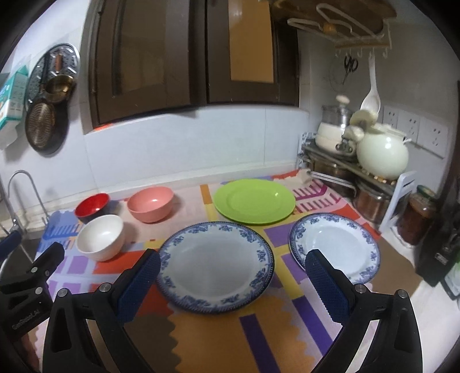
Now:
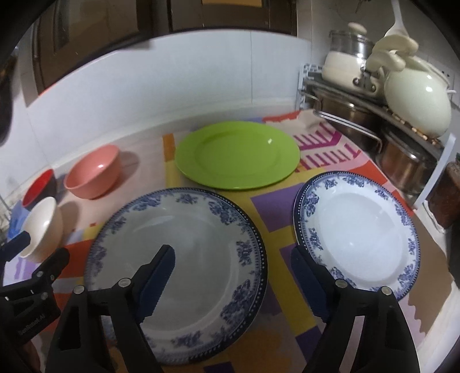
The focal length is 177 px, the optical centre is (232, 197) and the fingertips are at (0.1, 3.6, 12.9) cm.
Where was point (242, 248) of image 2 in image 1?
[260, 253]
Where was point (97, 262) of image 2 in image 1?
[164, 261]
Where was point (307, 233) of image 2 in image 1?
[297, 247]
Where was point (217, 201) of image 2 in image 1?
[244, 230]
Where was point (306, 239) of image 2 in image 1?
[296, 249]
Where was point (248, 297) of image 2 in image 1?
[264, 276]
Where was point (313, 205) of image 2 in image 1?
[301, 233]
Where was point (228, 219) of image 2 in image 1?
[252, 239]
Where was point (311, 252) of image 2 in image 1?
[299, 256]
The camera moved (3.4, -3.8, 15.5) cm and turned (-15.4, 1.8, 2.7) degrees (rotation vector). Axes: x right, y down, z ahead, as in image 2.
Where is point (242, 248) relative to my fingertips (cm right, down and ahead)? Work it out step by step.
In image 1: (260, 253)
Lens distortion: too large to triangulate
Estimated depth ~ 17.7 cm
Right of the camera ~ 1.0 cm
Down from the camera ~ 5.3 cm
From the fingertips = (right, down, depth) - fingertips = (1.0, 5.3, 17.7) - (0.1, 3.6, 12.9) = (0.9, 1.7, 4.8) cm
If I closed now, would that point be between the fingertips? no
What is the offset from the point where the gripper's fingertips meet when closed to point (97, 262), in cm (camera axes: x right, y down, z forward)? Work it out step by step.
In image 1: (164, 261)
Lens distortion: too large to triangulate
Estimated depth ~ 16.0 cm
Right of the camera ~ -16.6 cm
Down from the camera ~ 8.1 cm
From the fingertips = (right, down, depth) - fingertips = (-16.6, 8.1, 16.0) - (0.1, 3.6, 12.9) = (-16.7, 4.5, 3.1) cm
If I closed now, would that point be between the fingertips? no
